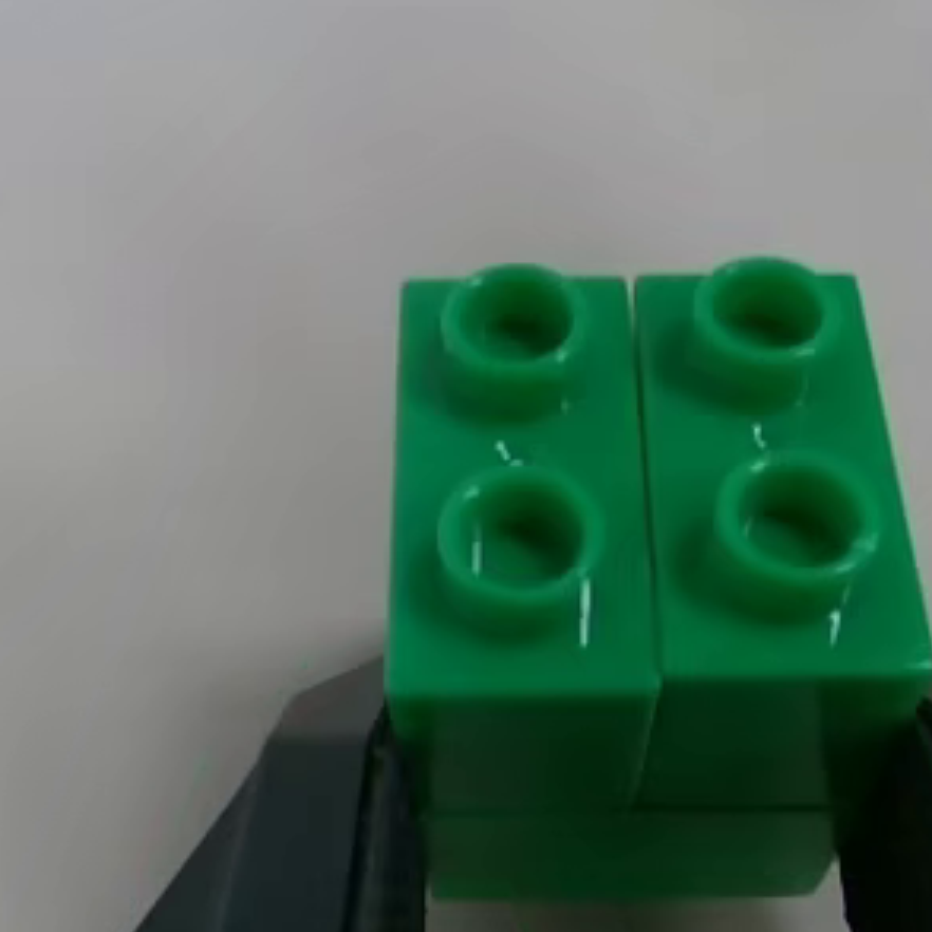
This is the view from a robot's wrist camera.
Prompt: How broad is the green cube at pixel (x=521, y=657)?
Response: About 0.016m.

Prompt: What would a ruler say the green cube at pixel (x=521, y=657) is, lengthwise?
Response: About 0.038m.

